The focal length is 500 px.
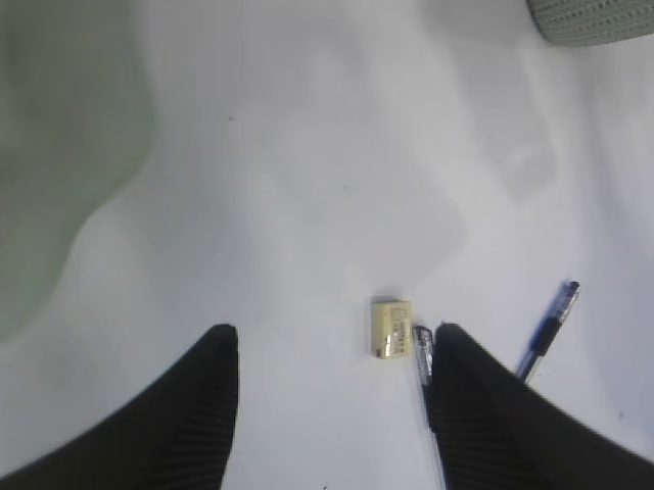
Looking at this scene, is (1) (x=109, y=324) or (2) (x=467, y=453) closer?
(2) (x=467, y=453)

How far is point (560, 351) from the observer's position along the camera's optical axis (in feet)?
1.321

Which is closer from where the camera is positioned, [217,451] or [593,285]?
[217,451]

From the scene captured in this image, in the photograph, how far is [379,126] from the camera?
310mm

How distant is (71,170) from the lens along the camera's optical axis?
21.6 centimetres

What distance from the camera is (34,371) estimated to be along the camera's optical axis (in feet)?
0.685

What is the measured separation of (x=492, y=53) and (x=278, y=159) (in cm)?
19.7

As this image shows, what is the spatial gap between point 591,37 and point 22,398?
0.413 m

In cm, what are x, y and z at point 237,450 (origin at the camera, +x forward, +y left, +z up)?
(25.5, 4.5, -11.2)

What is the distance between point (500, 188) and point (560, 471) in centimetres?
32.6

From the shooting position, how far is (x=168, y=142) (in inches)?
9.45

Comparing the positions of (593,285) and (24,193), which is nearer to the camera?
(24,193)

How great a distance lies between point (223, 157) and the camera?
0.837 ft

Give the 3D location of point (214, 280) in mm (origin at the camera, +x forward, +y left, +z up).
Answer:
(251, 56, -26)

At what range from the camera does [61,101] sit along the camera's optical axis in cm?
21.3

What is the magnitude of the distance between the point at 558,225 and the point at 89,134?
0.346 m

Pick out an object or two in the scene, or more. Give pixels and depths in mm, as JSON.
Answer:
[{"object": "eraser", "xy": [390, 326], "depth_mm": 296}]

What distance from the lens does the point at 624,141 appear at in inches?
18.36
